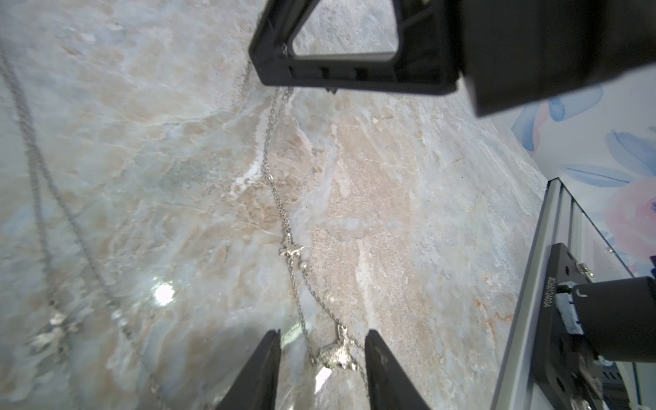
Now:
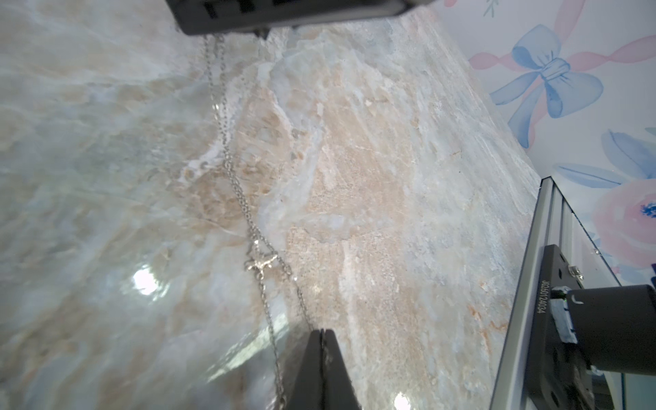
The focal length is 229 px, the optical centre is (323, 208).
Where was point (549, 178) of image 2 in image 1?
[557, 180]
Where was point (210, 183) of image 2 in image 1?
[252, 195]
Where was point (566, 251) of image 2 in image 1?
[575, 250]
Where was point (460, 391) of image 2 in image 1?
[466, 371]
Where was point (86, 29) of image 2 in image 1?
[160, 83]
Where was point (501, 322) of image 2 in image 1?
[506, 314]
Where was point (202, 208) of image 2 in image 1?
[247, 214]
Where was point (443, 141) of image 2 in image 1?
[446, 149]
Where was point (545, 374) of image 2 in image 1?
[550, 361]
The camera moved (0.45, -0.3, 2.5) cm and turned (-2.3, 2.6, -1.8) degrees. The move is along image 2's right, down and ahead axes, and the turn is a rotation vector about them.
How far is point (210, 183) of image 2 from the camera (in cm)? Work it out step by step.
In image 1: (252, 195)
Lens distortion: small
Corrected for the turn = (252, 195) rotated by (2.3, -2.6, 1.8) degrees = (241, 183)
Parallax in x = 241 - 210 = 31 px
Pixels from centre = 241 - 323 = -82 px
Depth = (focal length · move right - pixels from centre · move ahead) / parallax = (229 · 0.45 - (-82) · 2.5) / 31 = (103.05 - (-205)) / 31 = 308.05 / 31 = 9.9 cm
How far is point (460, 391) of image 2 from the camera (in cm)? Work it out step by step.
In image 1: (466, 371)
Lens distortion: small, but non-square pixels can throw off triangulation
Estimated depth ≈ 13.4 cm
